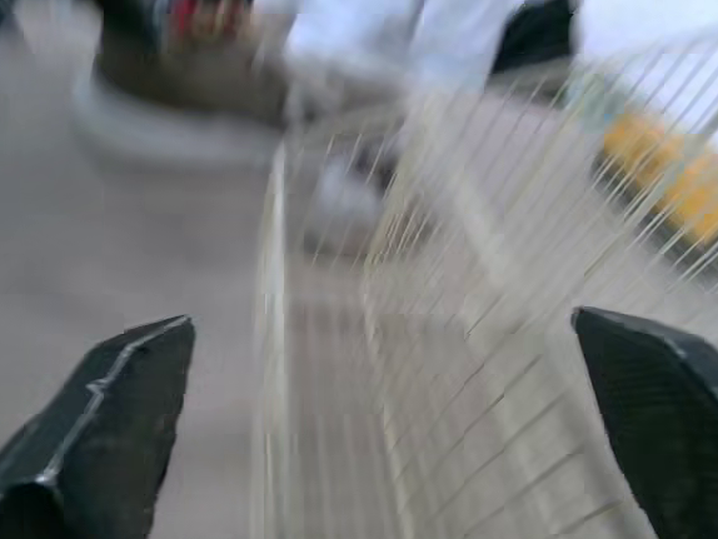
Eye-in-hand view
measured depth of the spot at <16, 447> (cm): 5.6
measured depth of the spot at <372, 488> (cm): 23.3
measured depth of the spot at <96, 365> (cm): 6.8
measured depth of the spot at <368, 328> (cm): 30.9
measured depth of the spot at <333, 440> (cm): 24.5
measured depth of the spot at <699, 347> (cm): 7.2
